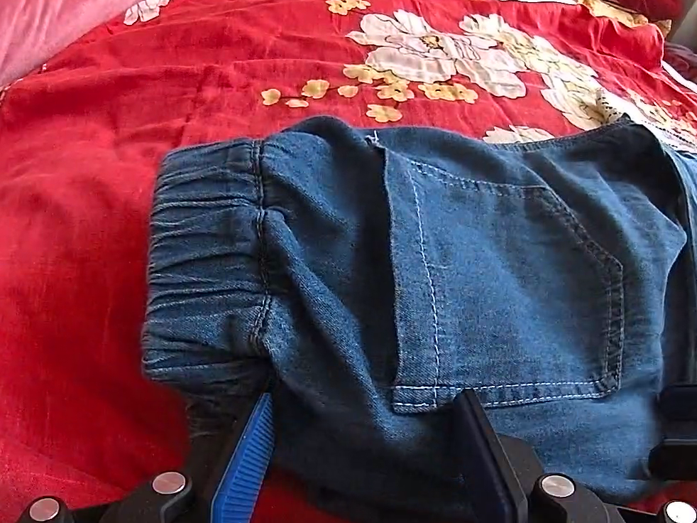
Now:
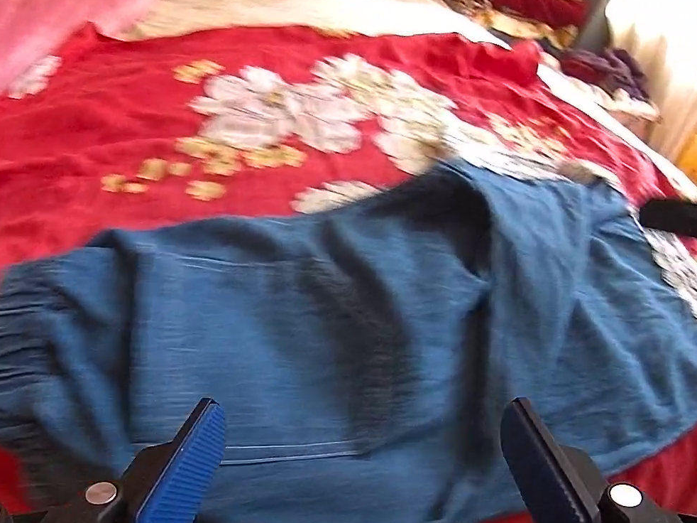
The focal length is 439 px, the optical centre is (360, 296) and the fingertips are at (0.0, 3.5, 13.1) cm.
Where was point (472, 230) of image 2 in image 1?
[657, 188]
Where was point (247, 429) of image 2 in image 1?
[512, 363]
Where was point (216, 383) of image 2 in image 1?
[473, 309]
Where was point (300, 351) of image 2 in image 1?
[537, 282]
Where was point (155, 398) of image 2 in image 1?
[421, 326]
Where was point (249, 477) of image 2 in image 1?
[518, 420]
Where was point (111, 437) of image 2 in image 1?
[361, 377]
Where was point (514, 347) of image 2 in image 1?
out of view
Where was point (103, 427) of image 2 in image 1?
[351, 365]
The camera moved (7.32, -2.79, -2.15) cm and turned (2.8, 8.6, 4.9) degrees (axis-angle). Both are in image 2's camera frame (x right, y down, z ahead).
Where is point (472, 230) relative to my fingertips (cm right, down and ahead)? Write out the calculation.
In image 1: (657, 188)
Lens distortion: too large to triangulate
Depth by eye ≈ 26.3 cm
Right of the camera ≈ 6.9 cm
Down from the camera ≈ -4.0 cm
From the fingertips = (right, down, depth) − fingertips = (6.9, -4.0, 26.3) − (0.0, 3.5, 13.1) = (6.9, -7.5, 13.2) cm
If I closed now, would that point be between the fingertips? no
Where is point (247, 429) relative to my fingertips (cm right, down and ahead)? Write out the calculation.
In image 1: (512, 363)
Lens distortion: small
Without the rotation = (512, 363) rotated by (-2.8, -8.6, -4.9) degrees = (448, 372)
Disparity in x = 448 − 247 = 201 px
Pixels from centre = 448 − 360 = 88 px
Depth = (focal length × move right − pixels from centre × move ahead) / disparity = (439 × 7.32 − 88 × (-2.15)) / 201 = (3213.48 − (-189.2)) / 201 = 3402.68 / 201 = 16.9 cm
Right of the camera ≈ -4.6 cm
Down from the camera ≈ 5.4 cm
From the fingertips = (right, down, depth) − fingertips = (-4.6, 5.4, 16.9) − (0.0, 3.5, 13.1) = (-4.6, 1.9, 3.8) cm
If I closed now, would that point be between the fingertips? no
